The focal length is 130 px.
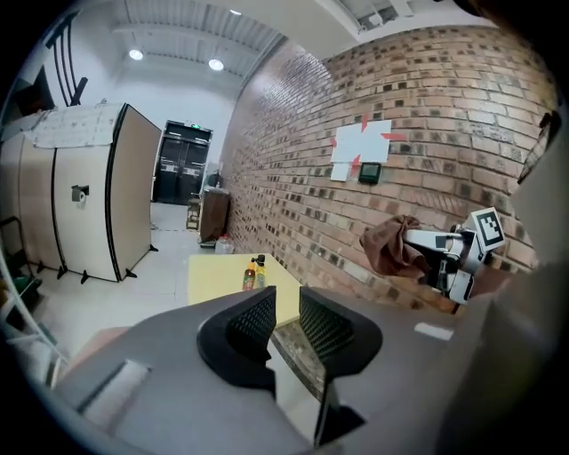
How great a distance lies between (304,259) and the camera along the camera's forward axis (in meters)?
0.780

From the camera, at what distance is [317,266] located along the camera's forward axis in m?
0.698

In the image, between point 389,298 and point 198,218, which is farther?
point 198,218

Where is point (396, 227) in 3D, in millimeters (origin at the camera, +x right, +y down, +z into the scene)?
(205, 8, 209)

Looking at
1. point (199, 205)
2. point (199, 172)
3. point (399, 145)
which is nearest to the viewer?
point (399, 145)

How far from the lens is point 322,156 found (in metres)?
0.717

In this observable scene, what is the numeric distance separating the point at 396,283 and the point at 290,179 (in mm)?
862

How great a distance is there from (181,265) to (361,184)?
223.7cm

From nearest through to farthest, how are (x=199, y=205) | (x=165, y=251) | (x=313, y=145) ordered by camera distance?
(x=313, y=145)
(x=165, y=251)
(x=199, y=205)

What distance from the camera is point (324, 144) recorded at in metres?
0.704

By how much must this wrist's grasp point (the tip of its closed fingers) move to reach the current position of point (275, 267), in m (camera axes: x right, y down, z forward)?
(-0.087, 0.254, 0.791)

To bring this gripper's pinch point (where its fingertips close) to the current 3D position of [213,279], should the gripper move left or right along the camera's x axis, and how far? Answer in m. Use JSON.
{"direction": "left", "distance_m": 0.387}

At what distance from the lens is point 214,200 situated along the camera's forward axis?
6.381 feet

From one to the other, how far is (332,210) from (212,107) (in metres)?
5.663

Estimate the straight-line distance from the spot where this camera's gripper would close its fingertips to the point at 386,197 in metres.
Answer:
0.530

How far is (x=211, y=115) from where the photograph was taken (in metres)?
3.585

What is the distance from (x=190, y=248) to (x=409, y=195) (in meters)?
2.758

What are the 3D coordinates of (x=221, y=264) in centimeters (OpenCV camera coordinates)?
(-40.4, 25.5, 77.2)

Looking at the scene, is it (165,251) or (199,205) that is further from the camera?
(199,205)

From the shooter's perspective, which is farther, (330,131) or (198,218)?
(198,218)

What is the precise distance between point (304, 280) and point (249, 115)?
114.03 inches

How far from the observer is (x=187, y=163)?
3779mm

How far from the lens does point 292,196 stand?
36.13 inches

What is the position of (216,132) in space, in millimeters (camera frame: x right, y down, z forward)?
(-2474, -3212, 3902)

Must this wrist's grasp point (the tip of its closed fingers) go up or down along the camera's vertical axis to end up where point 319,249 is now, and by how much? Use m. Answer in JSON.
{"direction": "down", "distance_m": 0.084}

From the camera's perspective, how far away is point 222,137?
4054 mm

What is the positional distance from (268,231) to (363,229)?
794mm
